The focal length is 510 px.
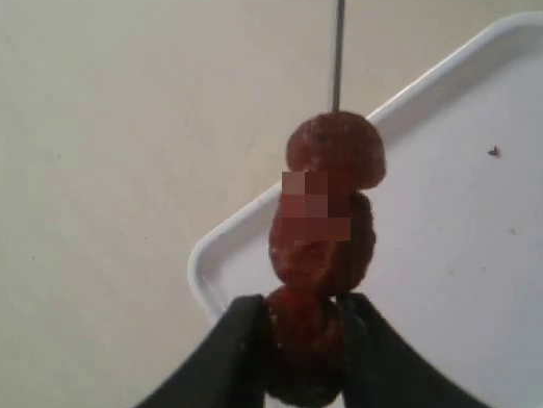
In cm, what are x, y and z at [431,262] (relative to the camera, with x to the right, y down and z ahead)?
(8.7, 3.2, 27.7)

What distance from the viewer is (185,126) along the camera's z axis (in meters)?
0.328

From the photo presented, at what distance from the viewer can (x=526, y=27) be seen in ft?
0.785

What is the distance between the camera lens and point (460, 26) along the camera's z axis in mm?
253

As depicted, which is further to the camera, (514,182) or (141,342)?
(141,342)

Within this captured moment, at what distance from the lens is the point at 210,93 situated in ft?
1.039

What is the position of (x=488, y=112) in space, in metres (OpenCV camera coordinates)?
(0.109, -0.046, 0.254)

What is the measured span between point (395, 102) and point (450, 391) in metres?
0.212

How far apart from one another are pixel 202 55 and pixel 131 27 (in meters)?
0.055

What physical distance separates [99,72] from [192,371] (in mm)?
304

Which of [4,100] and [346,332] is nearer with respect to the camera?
[346,332]

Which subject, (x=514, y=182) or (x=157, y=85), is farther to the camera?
(x=157, y=85)

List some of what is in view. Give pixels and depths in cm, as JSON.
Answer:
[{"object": "skewer", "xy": [338, 30], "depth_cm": 27.8}]

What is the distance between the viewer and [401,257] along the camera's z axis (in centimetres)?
28.3

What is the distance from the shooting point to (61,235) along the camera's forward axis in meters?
0.384

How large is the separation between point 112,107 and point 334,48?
0.158m

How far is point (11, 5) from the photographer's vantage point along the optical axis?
0.369 meters

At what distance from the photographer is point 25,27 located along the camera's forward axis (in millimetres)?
367
